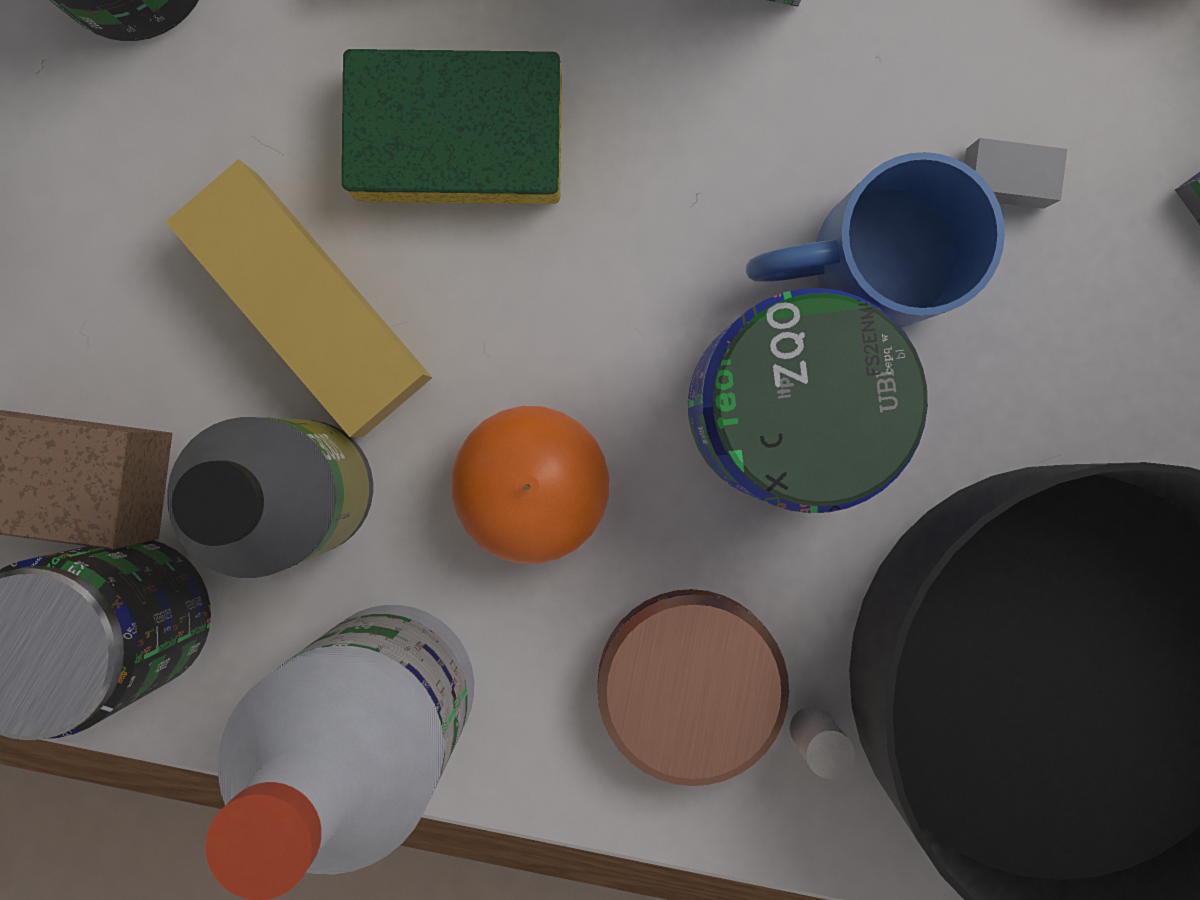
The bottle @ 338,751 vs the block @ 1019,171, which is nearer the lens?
The bottle.
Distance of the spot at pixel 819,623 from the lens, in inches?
30.4 in.
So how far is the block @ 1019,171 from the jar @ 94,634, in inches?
17.2 in.
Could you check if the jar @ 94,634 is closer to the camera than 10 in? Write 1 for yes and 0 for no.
0
